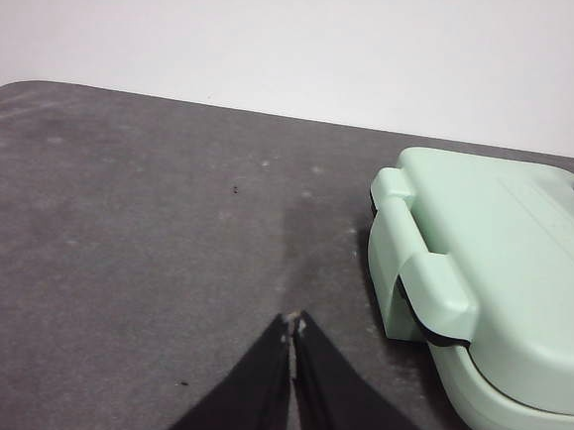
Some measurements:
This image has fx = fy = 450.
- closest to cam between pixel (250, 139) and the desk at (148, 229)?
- the desk at (148, 229)
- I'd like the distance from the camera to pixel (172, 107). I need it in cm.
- 66.9 cm
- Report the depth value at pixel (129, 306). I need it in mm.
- 299 mm
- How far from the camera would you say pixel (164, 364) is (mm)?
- 263 mm
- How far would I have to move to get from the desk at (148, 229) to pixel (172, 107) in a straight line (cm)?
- 33.8 cm
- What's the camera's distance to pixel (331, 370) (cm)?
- 8.8 cm
